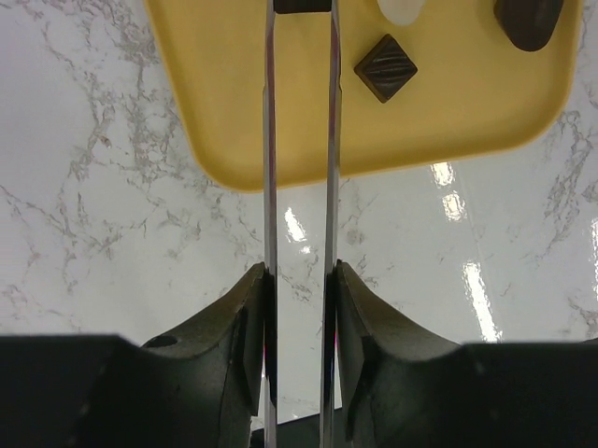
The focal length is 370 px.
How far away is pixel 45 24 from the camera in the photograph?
204 millimetres

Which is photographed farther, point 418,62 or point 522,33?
point 418,62

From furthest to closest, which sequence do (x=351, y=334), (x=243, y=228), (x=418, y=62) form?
(x=243, y=228), (x=418, y=62), (x=351, y=334)

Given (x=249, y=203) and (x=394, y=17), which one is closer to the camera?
(x=394, y=17)

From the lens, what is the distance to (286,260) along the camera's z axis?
0.272 meters

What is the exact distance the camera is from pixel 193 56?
0.207 m

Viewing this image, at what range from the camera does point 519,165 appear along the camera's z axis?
237 millimetres

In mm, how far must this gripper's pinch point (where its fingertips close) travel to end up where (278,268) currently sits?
128

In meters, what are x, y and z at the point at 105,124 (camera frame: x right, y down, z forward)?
(-0.126, -0.064, 0.229)

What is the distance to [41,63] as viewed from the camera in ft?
0.701

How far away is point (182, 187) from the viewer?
0.811ft

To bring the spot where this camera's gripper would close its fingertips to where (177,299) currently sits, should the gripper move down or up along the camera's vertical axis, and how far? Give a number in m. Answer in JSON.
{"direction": "down", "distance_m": 0.040}

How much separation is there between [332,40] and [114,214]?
0.607 feet

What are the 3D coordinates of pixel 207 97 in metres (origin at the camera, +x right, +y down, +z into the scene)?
(-0.058, -0.076, 0.218)

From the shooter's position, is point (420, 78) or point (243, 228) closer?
point (420, 78)

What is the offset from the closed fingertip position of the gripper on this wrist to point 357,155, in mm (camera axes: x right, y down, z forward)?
(35, -63, 83)

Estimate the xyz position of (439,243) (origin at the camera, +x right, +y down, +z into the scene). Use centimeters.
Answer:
(9.7, 1.3, 26.4)

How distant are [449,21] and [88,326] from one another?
34.2 cm

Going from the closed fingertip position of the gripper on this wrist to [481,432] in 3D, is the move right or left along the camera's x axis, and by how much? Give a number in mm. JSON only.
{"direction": "right", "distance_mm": 18}

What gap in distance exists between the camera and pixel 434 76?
0.692ft

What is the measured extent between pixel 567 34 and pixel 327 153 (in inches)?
5.64

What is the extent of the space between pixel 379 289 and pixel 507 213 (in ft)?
0.347

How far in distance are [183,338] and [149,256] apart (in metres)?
0.217

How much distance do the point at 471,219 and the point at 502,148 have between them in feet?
0.181

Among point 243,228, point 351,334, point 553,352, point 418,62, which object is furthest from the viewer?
point 243,228

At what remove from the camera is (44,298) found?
0.292 m

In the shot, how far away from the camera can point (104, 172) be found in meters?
0.243
